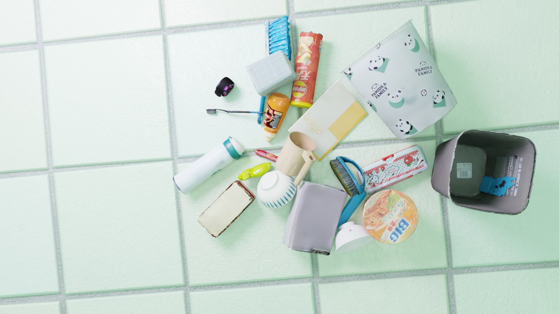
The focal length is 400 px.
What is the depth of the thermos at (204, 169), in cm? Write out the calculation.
Edge pixels: (177, 188), (240, 143)
Real size across the line of sight ~ 23.2 cm
Size in pixels = sqrt((240 - 177)**2 + (188 - 143)**2) = 77 px
Distance = focal length * real size / size in pixels = 400 * 23.2 / 77 = 120.5 cm
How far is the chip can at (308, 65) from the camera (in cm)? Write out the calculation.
Edge pixels: (311, 31), (300, 107)
Real size across the line of sight ~ 22.5 cm
Size in pixels = sqrt((311 - 300)**2 + (107 - 31)**2) = 77 px
Distance = focal length * real size / size in pixels = 400 * 22.5 / 77 = 116.9 cm
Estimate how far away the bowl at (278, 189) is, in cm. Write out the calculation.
Edge pixels: (256, 190), (296, 190)
Real size across the line of sight ~ 11.4 cm
Size in pixels = 296 - 256 = 40 px
Distance = focal length * real size / size in pixels = 400 * 11.4 / 40 = 114.0 cm
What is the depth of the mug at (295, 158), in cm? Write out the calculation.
Edge pixels: (309, 136), (285, 174)
Real size across the line of sight ~ 12.6 cm
Size in pixels = sqrt((309 - 285)**2 + (174 - 136)**2) = 45 px
Distance = focal length * real size / size in pixels = 400 * 12.6 / 45 = 112.0 cm
